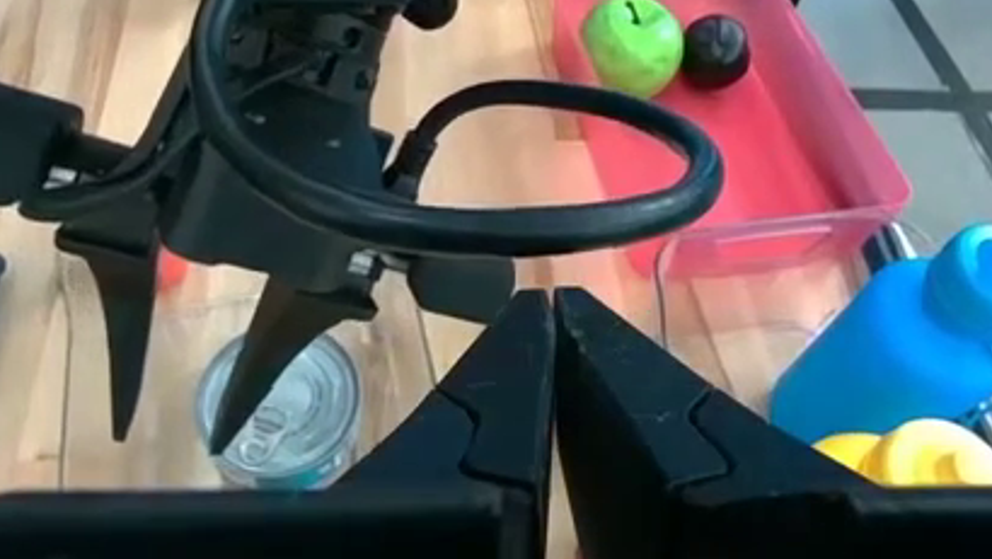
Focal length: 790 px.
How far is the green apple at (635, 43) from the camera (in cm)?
59.4
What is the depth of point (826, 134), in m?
0.587
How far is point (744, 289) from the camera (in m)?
0.532
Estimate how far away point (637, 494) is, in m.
0.068
